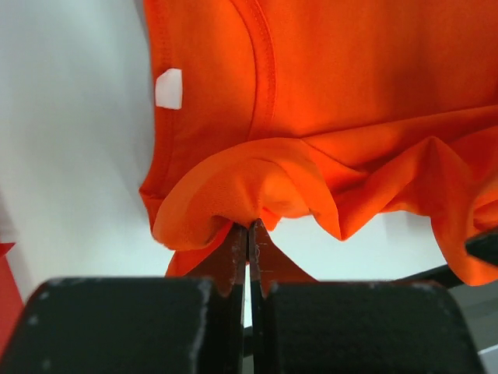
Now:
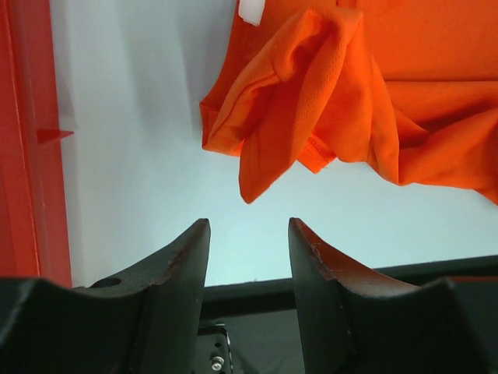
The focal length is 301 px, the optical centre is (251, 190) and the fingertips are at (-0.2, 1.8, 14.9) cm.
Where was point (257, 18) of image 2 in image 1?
[177, 102]
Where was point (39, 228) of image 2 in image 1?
out of view
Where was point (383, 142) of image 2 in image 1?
[320, 216]
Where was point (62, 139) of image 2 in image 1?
[7, 254]
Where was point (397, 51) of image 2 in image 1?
[326, 104]
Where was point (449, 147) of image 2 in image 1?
[385, 188]
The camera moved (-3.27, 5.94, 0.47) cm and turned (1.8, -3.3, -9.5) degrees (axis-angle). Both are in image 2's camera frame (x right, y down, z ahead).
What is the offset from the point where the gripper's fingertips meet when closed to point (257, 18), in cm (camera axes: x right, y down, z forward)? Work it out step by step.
Match in image 1: (177, 102)
Lens distortion: small
With the camera's turn undone = (177, 102) rotated by (-1.8, 3.3, 9.5) degrees = (210, 104)
Disparity in y = 104 - 18 = 86 px
Pixels from centre = 104 - 190 = -86 px
Depth = (focal length * move down - pixels from centre * move ahead) / disparity = (301 * 5.94 - (-86) * 0.47) / 86 = (1787.94 - (-40.42)) / 86 = 1828.36 / 86 = 21.3 cm
Right of the camera = (x - centre x) * depth / focal length = (257 - 251) * 21.3 / 301 = 0.4 cm
Down from the camera = (y - centre y) * depth / focal length = (18 - 190) * 21.3 / 301 = -12.2 cm
From the fingertips = (right, down, depth) - fingertips = (0.4, -12.2, 21.3) - (-0.2, 1.8, 14.9) = (0.6, -14.0, 6.4) cm
Between the fingers? no
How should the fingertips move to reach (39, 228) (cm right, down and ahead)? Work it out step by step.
Match in image 1: out of view, so can't triangulate
Depth by eye ≈ 17.7 cm
Right of the camera = (x - centre x) * depth / focal length = (39 - 251) * 17.7 / 301 = -12.5 cm
Down from the camera = (y - centre y) * depth / focal length = (228 - 190) * 17.7 / 301 = 2.2 cm
From the fingertips = (right, down, depth) - fingertips = (-12.5, 2.2, 17.7) - (-0.2, 1.8, 14.9) = (-12.3, 0.4, 2.8) cm
Between the fingers? no
